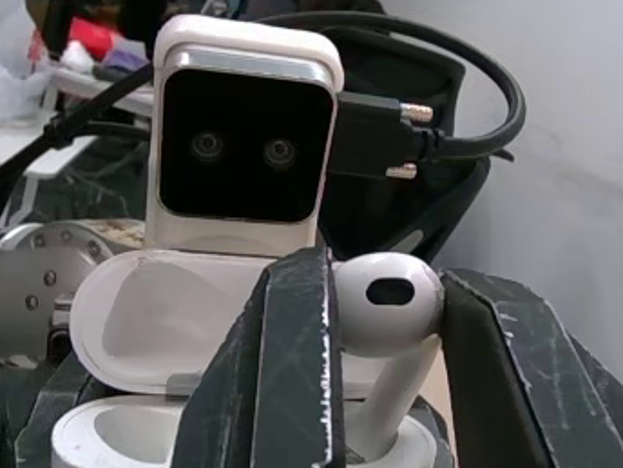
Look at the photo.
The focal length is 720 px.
The tiny glossy white earbud at pixel (x=384, y=320) sits 9.8 cm from the camera.
By my estimate, pixel (x=402, y=432) is 12.6 cm from the camera.
The depth of pixel (x=13, y=418) is 13.7 cm.
